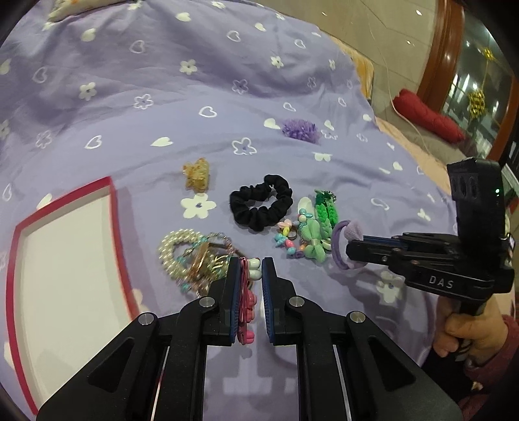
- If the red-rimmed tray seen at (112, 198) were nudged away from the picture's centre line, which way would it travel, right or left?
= left
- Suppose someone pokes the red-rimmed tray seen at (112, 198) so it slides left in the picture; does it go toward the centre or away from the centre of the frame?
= away from the centre
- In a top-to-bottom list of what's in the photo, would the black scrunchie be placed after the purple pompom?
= yes
